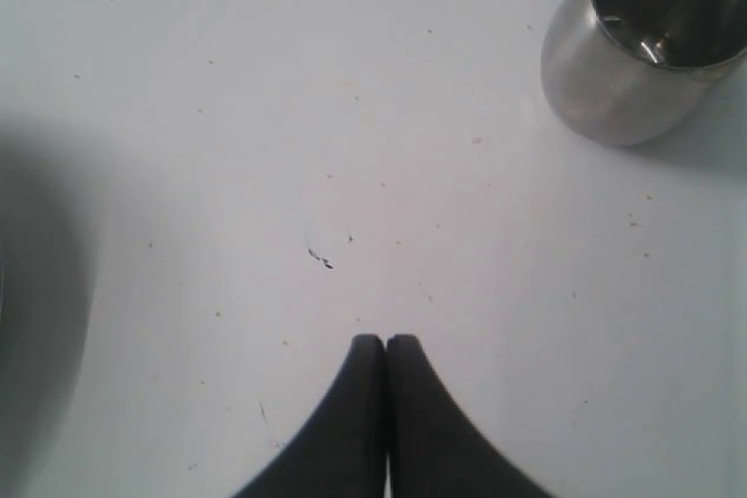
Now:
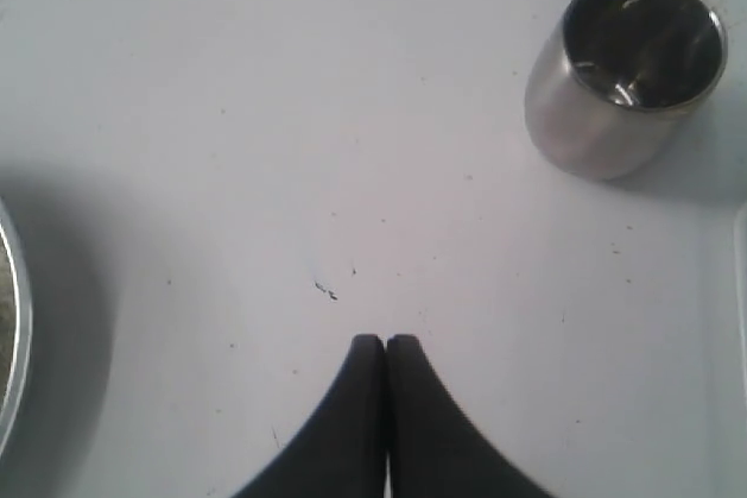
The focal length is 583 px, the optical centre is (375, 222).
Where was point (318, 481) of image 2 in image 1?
on the gripper
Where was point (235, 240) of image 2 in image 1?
[223, 202]
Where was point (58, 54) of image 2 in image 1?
out of view
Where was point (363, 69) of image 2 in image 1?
[366, 19]
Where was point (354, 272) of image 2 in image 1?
[350, 240]
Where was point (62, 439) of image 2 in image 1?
[36, 408]
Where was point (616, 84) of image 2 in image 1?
[642, 42]
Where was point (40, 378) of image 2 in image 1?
[14, 343]
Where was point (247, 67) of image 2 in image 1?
[239, 13]
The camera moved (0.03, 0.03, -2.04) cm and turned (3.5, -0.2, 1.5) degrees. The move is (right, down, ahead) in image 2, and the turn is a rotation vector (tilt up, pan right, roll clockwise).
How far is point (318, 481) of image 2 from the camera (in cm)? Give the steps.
Match in image 1: it moves with the camera, so can't triangulate
Estimated depth ~ 6.8 cm
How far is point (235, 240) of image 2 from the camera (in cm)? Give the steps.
Match in image 1: (223, 202)
Lens distortion: small
Corrected for the turn = (223, 202) rotated by (-3.5, 0.2, -1.5) degrees = (225, 242)
Parallax in x = 225 - 235 = -10 px
Pixels from centre = 225 - 375 = -150 px
Depth = (focal length * move right - pixels from centre * move ahead) / parallax = (583 * 0.03 - (-150) * (-2.04)) / (-10) = (17.49 - 306) / (-10) = -288.51 / (-10) = 28.9 cm
